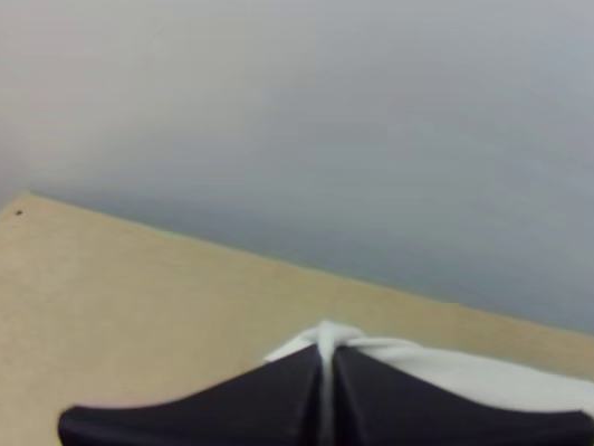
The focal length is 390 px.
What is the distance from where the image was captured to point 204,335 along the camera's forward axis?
0.673 feet

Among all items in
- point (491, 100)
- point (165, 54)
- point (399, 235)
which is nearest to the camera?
point (491, 100)

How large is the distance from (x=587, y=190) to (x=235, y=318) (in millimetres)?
251

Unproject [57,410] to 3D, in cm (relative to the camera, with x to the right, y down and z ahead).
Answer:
(-12.7, 9.3, 15.4)

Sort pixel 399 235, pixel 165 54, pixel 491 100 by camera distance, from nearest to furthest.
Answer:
pixel 491 100, pixel 165 54, pixel 399 235

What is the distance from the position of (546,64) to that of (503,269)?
0.15 meters

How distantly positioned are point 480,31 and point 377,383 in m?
0.20

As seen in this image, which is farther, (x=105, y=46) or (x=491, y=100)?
(x=105, y=46)

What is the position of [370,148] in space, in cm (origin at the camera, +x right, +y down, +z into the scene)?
(4.6, -4.8, 23.8)

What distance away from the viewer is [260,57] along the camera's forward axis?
22.0 centimetres

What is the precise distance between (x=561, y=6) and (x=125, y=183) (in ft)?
1.08

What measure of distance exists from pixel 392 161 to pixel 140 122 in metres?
0.18

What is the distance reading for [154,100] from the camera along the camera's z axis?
0.812 feet

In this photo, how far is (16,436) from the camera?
136 mm

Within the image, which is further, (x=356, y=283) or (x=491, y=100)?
(x=356, y=283)

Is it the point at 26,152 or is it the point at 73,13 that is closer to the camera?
the point at 73,13

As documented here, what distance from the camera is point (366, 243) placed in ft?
0.90

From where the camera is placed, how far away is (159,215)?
0.978 feet

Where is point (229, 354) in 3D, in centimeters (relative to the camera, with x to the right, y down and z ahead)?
(-3.7, 7.0, 19.7)

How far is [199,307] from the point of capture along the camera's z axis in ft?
0.72

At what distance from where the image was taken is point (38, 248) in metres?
0.24

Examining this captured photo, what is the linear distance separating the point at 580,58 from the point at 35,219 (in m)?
0.41

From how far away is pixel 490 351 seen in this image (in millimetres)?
211
